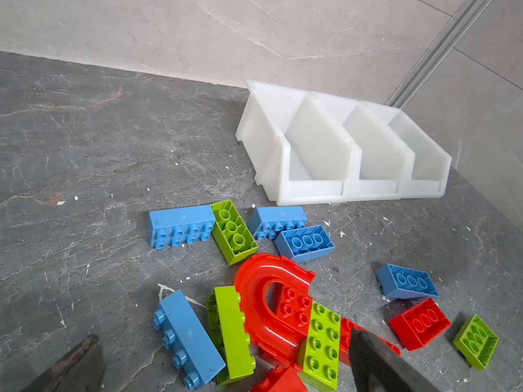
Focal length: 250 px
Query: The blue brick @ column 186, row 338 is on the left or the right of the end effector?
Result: Left for the blue brick @ column 186, row 338.
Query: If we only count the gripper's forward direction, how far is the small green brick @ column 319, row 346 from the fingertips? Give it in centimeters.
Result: Approximately 8.7 centimeters.
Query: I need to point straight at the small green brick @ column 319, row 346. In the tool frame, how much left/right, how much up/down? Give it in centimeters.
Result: It's 8.1 centimeters to the right and 11.5 centimeters down.
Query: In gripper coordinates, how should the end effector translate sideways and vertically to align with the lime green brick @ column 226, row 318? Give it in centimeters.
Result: To center the lime green brick @ column 226, row 318 on the tool axis, the gripper moves 0.1 centimeters to the left and 7.8 centimeters down.
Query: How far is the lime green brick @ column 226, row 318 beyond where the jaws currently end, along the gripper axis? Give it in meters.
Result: 0.084 meters more.
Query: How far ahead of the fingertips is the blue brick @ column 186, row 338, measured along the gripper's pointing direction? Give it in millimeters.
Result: Something like 65 millimeters.
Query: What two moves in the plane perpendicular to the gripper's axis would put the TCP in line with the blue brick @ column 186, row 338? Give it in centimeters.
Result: To line the gripper up with the blue brick @ column 186, row 338 in its own frame, it should move 3.1 centimeters to the left and 7.6 centimeters down.
